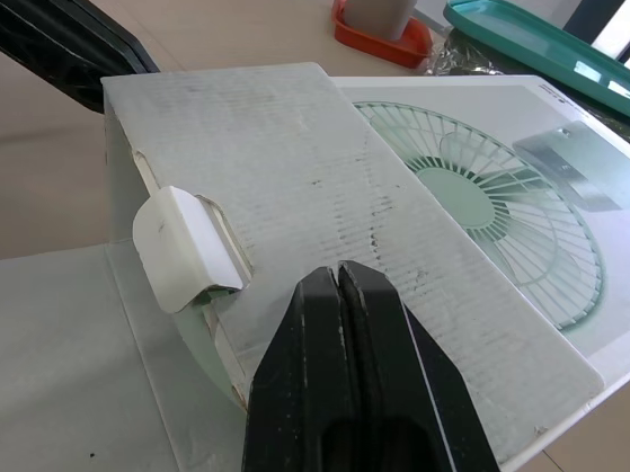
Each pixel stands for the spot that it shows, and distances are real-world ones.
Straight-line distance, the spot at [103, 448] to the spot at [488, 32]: 38.6 cm.
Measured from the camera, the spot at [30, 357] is 15.6 cm away.
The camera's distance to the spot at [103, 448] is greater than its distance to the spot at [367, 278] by 5.2 cm.
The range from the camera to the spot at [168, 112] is 14.1 cm.
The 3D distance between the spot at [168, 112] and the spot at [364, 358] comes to 10.9 cm.
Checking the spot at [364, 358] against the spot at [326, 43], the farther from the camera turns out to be the spot at [326, 43].
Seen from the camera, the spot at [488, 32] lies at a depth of 36.2 cm.
